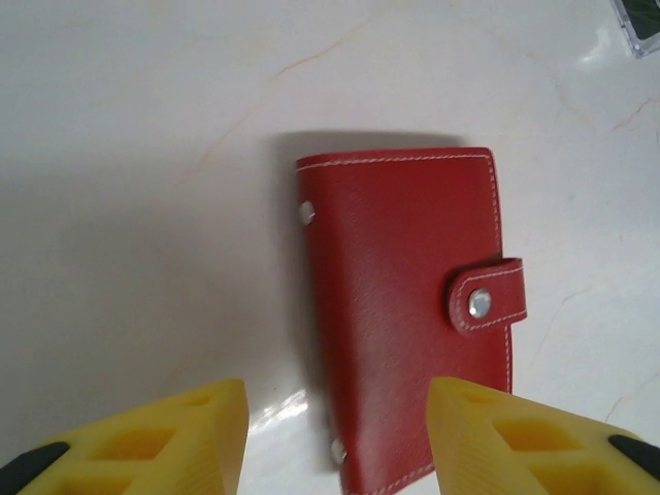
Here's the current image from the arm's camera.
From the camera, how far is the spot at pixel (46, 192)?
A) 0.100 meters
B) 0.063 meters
A
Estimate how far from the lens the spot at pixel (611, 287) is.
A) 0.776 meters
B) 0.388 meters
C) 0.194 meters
C
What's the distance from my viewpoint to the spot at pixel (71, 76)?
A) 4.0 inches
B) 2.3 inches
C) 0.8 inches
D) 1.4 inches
A
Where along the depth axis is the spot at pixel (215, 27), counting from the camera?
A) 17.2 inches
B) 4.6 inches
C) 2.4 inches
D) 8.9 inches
B
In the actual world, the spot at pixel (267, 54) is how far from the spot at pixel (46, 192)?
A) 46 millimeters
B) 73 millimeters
B
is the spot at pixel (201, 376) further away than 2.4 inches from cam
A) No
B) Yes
B
